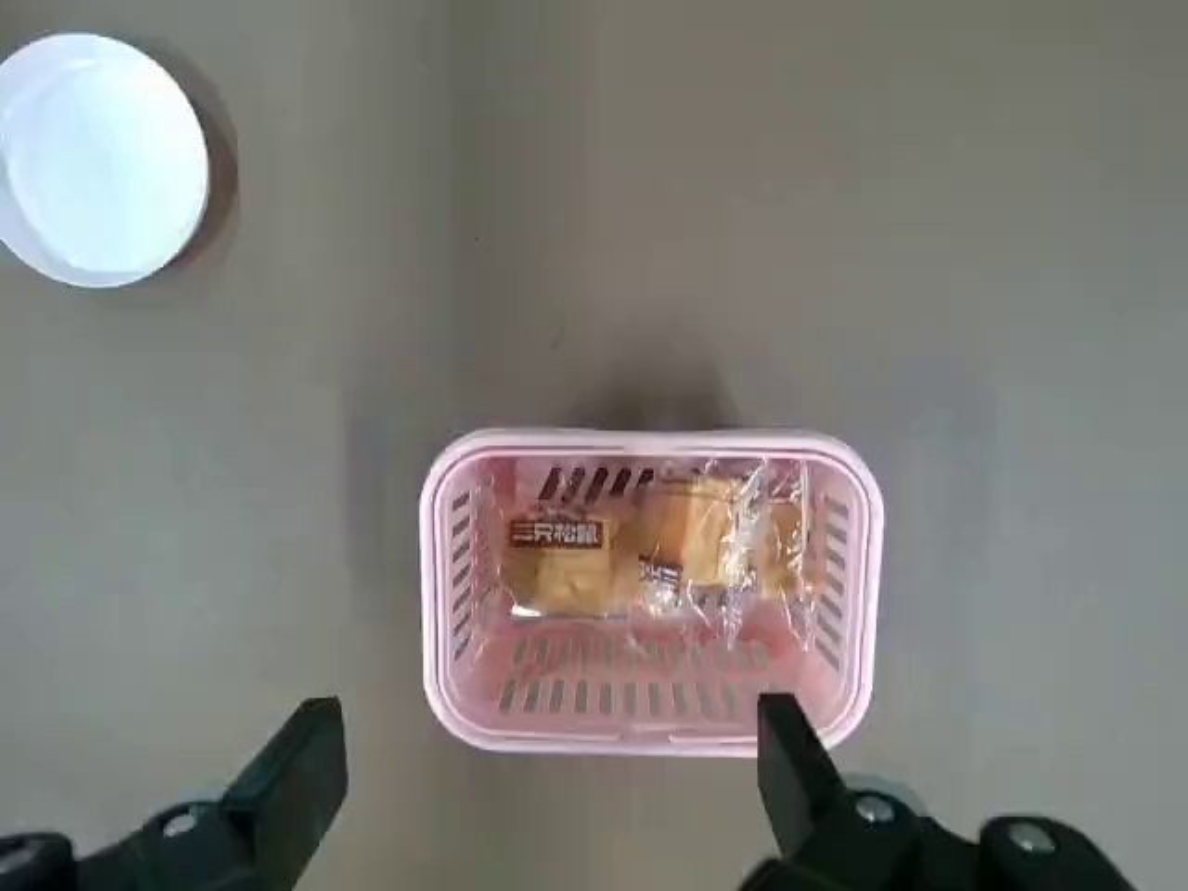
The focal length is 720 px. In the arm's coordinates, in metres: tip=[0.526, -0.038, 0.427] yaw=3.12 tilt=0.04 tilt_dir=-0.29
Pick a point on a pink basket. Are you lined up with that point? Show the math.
Pink basket: at (650, 698)
Spot straight below the gripper: (607, 461)
Error right in the picture ≈ 0.031 m
Error up in the picture ≈ -0.155 m
Picture right, in the arm's axes = (cos(yaw), sin(yaw)) = (cos(3.12), sin(3.12)) = (-1.000, 0.022)
Picture up, in the arm's axes = (-sin(yaw), cos(yaw)) = (-0.022, -1.000)
Move = error right * picture right + error up * picture up = 0.031 * (-1.000, 0.022) + (-0.155) * (-0.022, -1.000) = (-0.028, 0.156) m
Target = tip + move = (0.526, -0.038) + (-0.028, 0.156) = (0.498, 0.118) m
Distance to move = sqrt((-0.028)^2 + 0.156^2) = 0.158 m
Lined up (within 0.02 m)? 0.158 >= 0.02, so no
